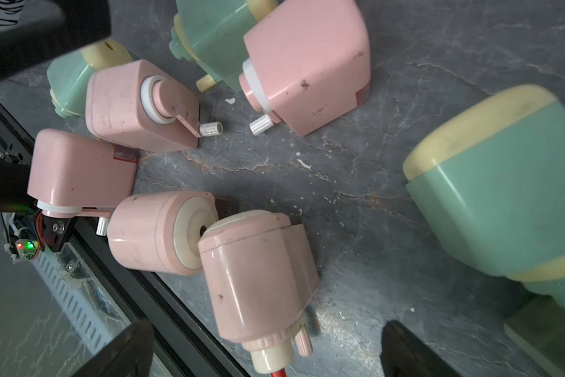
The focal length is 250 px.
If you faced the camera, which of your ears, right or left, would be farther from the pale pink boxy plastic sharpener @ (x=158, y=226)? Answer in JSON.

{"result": "left"}

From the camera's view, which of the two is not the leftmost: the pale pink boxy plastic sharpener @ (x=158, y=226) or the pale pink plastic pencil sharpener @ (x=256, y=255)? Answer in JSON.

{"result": "the pale pink plastic pencil sharpener"}

